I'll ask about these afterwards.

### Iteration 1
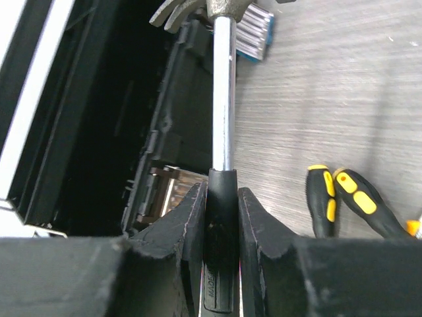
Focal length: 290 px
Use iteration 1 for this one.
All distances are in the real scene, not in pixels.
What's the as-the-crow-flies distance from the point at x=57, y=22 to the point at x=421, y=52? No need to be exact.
around 49cm
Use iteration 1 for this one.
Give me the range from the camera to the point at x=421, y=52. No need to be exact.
around 24cm

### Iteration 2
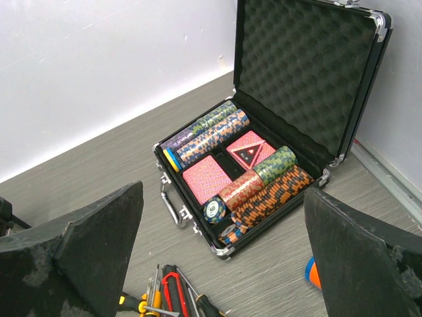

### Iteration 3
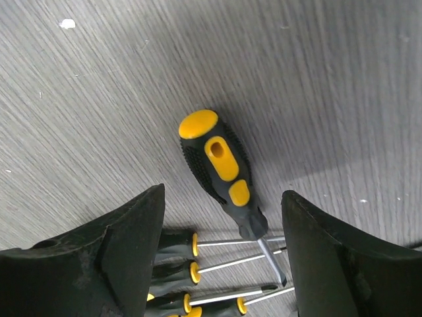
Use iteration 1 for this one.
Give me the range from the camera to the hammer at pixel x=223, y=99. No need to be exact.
around 12cm
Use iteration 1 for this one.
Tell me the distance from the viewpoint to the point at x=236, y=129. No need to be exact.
around 36cm

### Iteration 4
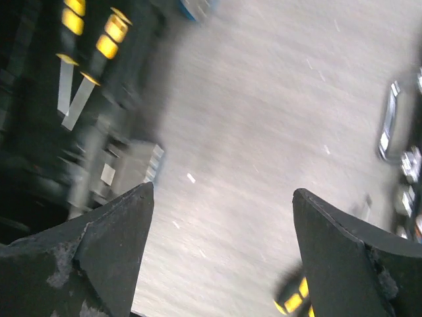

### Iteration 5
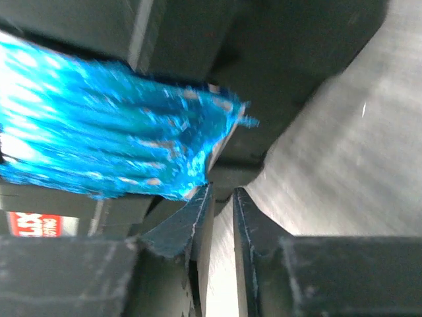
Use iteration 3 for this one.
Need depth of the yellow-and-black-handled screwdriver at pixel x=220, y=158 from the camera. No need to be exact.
around 12cm
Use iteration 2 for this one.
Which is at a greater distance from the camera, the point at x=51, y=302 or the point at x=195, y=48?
the point at x=195, y=48
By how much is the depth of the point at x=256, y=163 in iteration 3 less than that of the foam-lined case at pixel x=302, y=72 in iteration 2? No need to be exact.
28cm
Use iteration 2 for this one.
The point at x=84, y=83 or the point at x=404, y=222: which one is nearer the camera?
the point at x=404, y=222
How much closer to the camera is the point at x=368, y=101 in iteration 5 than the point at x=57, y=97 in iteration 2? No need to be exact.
59cm
